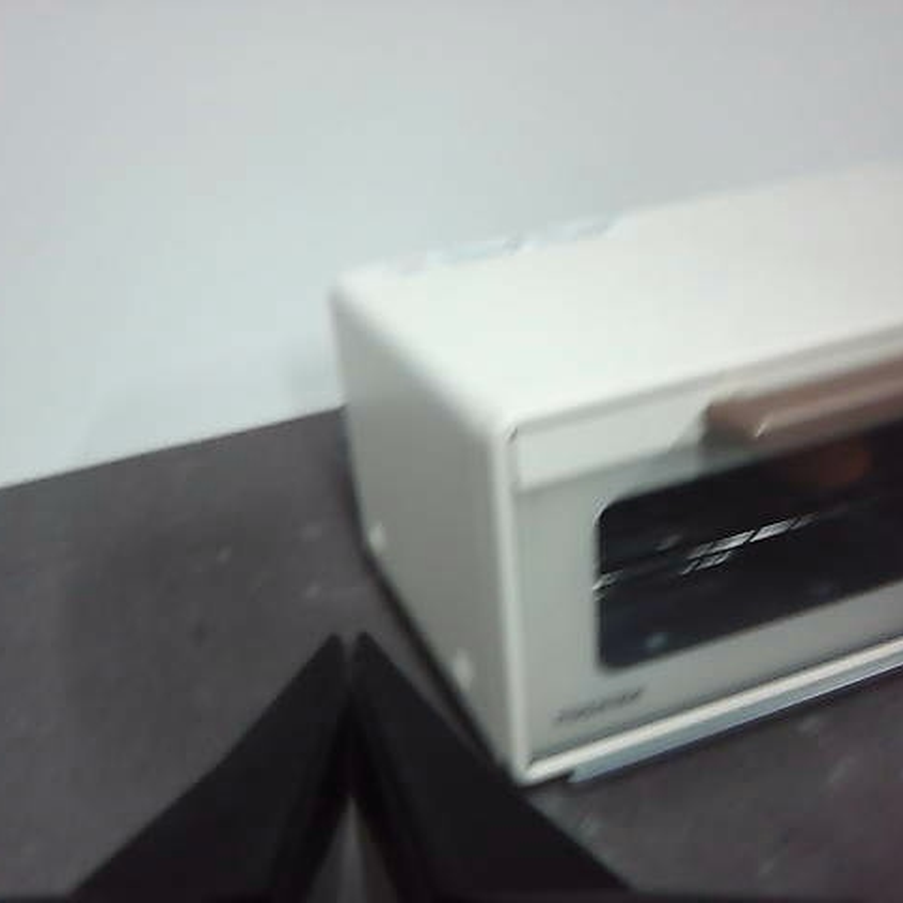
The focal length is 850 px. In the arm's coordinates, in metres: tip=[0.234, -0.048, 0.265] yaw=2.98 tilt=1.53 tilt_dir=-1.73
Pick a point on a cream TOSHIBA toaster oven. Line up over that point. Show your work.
Cream TOSHIBA toaster oven: at (450, 452)
Where the gripper would land: below the image
Offset right in the image ≈ 0.028 m
Offset up in the image ≈ 0.195 m
Image right, in the arm's axes = (cos(yaw), sin(yaw)) = (cos(2.98), sin(2.98)) = (-0.987, 0.161)
Image up, in the arm's axes = (-sin(yaw), cos(yaw)) = (-0.161, -0.987)
Move = offset right × image right + offset up × image up = 0.028 × (-0.987, 0.161) + 0.195 × (-0.161, -0.987) = (-0.059, -0.188) m
New position = tip + move = (0.234, -0.048) + (-0.059, -0.188) = (0.175, -0.236) m
Distance to move = √((-0.059)² + (-0.188)²) = 0.197 m
Lined up before moving (within 0.02 m)? 0.197 ≥ 0.02, so no
